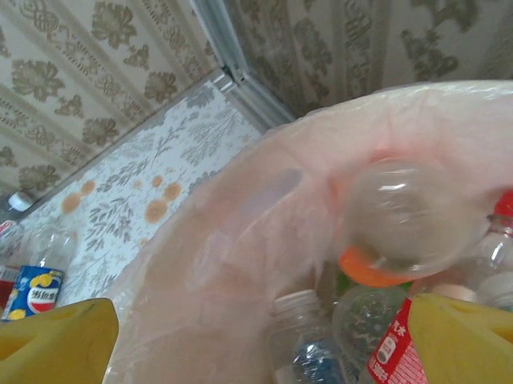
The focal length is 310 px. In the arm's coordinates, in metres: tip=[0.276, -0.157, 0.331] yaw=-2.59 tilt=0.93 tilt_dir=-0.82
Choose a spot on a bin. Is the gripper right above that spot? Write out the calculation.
Bin: pixel (250, 240)
Going straight down, the gripper lands at: (318, 333)
Offset right in the picture ≈ -0.028 m
Offset up in the picture ≈ 0.049 m
Picture right, in the arm's axes = (cos(yaw), sin(yaw)) = (cos(-2.59), sin(-2.59)) = (-0.852, -0.524)
Picture up, in the arm's axes = (-sin(yaw), cos(yaw)) = (0.524, -0.852)
Move = offset right · picture right + offset up · picture up = -0.028 · (-0.852, -0.524) + 0.049 · (0.524, -0.852) = (0.050, -0.027) m
Target = tip + move = (0.276, -0.157) + (0.050, -0.027) = (0.326, -0.184) m
Distance to move = √(0.050² + (-0.027)²) = 0.057 m
Lined up (within 0.02 m)? 0.057 ≥ 0.02, so no
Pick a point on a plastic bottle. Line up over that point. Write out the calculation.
Plastic bottle: pixel (301, 327)
Going straight down, the gripper lands at: (318, 333)
Offset right in the picture ≈ -0.013 m
Offset up in the picture ≈ 0.005 m
Picture right, in the arm's axes = (cos(yaw), sin(yaw)) = (cos(-2.59), sin(-2.59)) = (-0.852, -0.524)
Picture up, in the arm's axes = (-sin(yaw), cos(yaw)) = (0.524, -0.852)
Move = offset right · picture right + offset up · picture up = -0.013 · (-0.852, -0.524) + 0.005 · (0.524, -0.852) = (0.014, 0.003) m
Target = tip + move = (0.276, -0.157) + (0.014, 0.003) = (0.290, -0.154) m
Distance to move = √(0.014² + 0.003²) = 0.014 m
Already lined up (within 0.02 m)? 0.014 < 0.02, so yes
